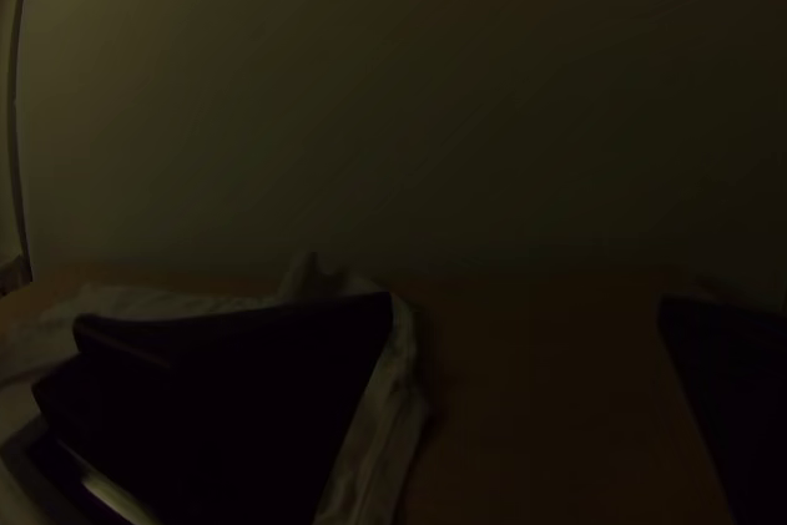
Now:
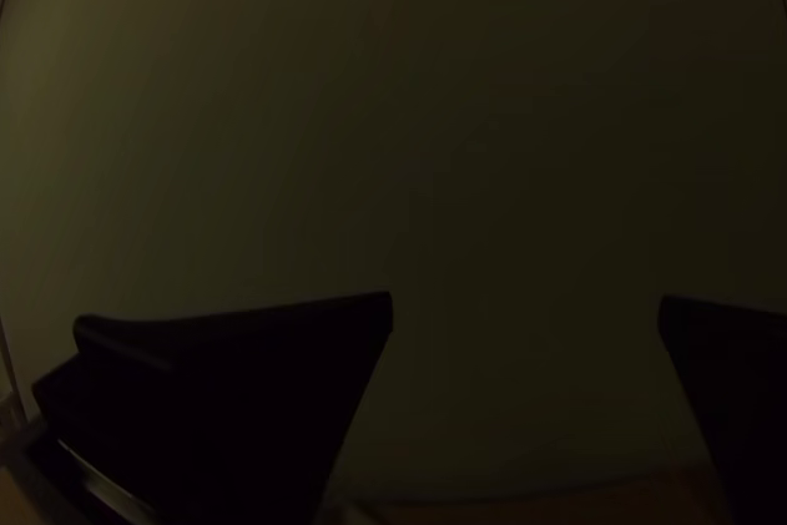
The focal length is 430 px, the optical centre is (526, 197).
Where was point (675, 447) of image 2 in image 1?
[675, 245]
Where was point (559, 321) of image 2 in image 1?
[571, 88]
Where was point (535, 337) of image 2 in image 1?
[549, 100]
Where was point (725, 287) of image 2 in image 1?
[721, 88]
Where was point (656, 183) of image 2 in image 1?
out of view
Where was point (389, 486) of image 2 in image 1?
[394, 261]
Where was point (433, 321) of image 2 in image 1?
[458, 79]
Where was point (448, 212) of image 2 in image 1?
out of view
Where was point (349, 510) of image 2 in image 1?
[351, 281]
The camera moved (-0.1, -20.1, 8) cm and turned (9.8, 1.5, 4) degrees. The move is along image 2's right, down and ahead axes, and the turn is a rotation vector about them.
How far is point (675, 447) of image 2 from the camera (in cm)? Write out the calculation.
In image 1: (675, 245)
Lens distortion: too large to triangulate
Estimated depth ≈ 51.7 cm
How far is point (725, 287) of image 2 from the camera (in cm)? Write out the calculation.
In image 1: (721, 88)
Lens distortion: too large to triangulate
Estimated depth ≈ 52.5 cm
